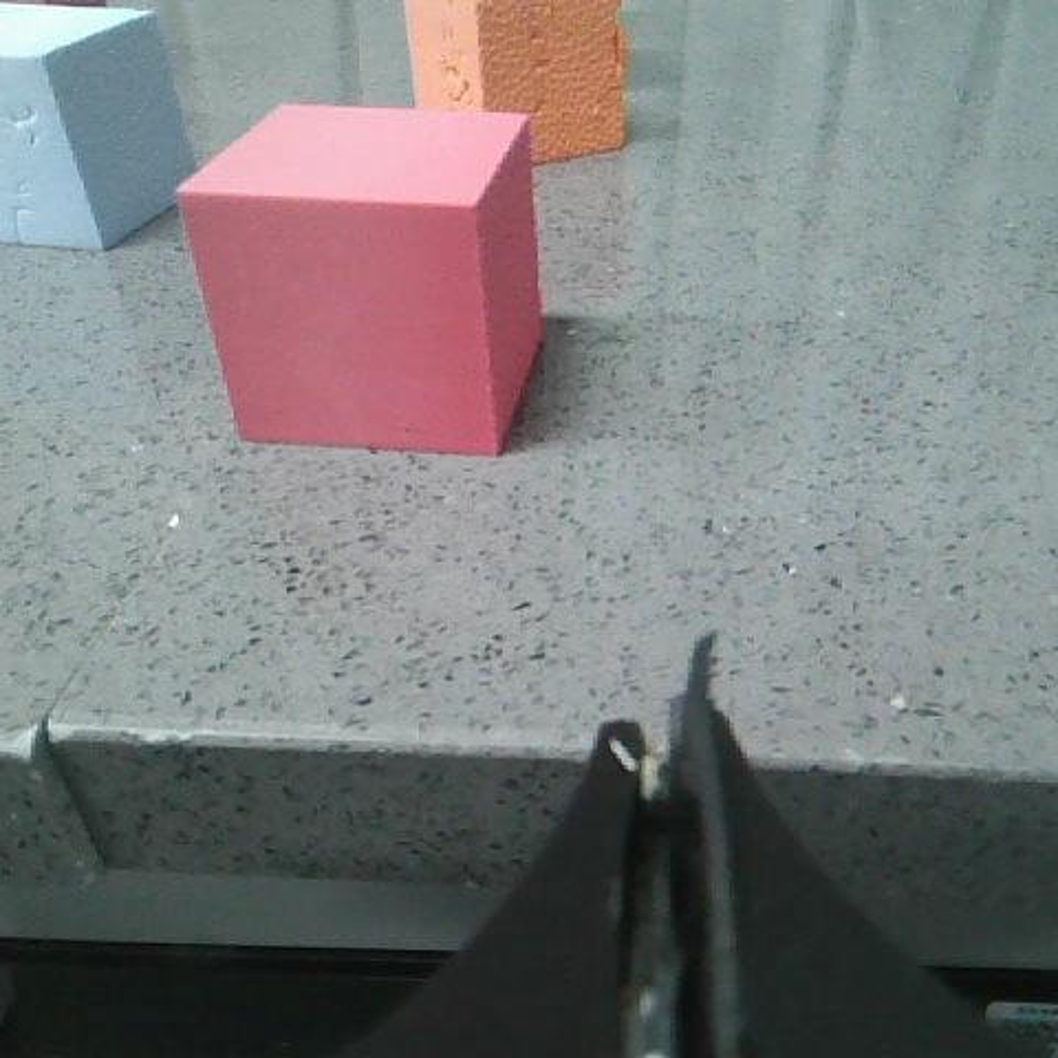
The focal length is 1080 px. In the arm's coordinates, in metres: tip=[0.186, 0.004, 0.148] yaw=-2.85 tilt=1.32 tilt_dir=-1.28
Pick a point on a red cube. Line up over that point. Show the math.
Red cube: at (360, 236)
Where the gripper would land: (684, 1031)
Error right in the image ~ -0.060 m
Error up in the image ~ 0.136 m
Image right, in the arm's axes = (cos(yaw), sin(yaw)) = (cos(-2.85), sin(-2.85)) = (-0.958, -0.287)
Image up, in the arm's axes = (-sin(yaw), cos(yaw)) = (0.287, -0.958)
Move = error right * image right + error up * image up = -0.060 * (-0.958, -0.287) + 0.136 * (0.287, -0.958) = (0.097, -0.113) m
New position = tip + move = (0.186, 0.004) + (0.097, -0.113) = (0.283, -0.109) m
Length of the move = sqrt(0.097**2 + (-0.113)**2) = 0.149 m
Lined up before moving (within 0.02 m)? 0.149 >= 0.02, so no
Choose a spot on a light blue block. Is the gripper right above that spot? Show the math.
Light blue block: at (67, 137)
Where the gripper would land: (684, 1031)
Error right in the image ~ -0.173 m
Error up in the image ~ 0.251 m
Image right, in the arm's axes = (cos(yaw), sin(yaw)) = (cos(-2.85), sin(-2.85)) = (-0.958, -0.287)
Image up, in the arm's axes = (-sin(yaw), cos(yaw)) = (0.287, -0.958)
Move = error right * image right + error up * image up = -0.173 * (-0.958, -0.287) + 0.251 * (0.287, -0.958) = (0.238, -0.191) m
New position = tip + move = (0.186, 0.004) + (0.238, -0.191) = (0.424, -0.187) m
Length of the move = sqrt(0.238**2 + (-0.191)**2) = 0.305 m
Lined up (within 0.02 m)? 0.305 >= 0.02, so no
